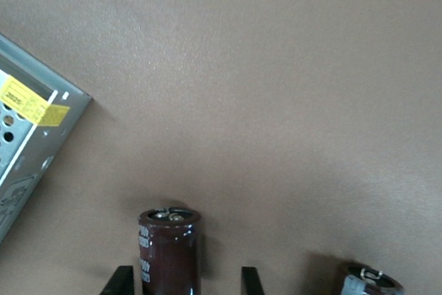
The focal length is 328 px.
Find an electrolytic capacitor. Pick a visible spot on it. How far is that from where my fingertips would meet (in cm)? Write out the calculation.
Where the fingertips would meet: at (185, 294), depth ≈ 16.4 cm
Electrolytic capacitor: at (169, 278), depth ≈ 14.2 cm
Ahead = object depth - fingertip depth = 14.2 - 16.4 = -2.2 cm
Right of the fingertips ≈ -0.6 cm
Down from the fingertips ≈ -1.6 cm
Total distance = √(ahead² + right² + down²) = √((-2.2)² + (-0.6)² + (-1.6)²) = 2.8 cm
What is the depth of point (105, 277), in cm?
17.4
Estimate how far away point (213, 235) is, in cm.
17.1
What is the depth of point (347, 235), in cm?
17.1
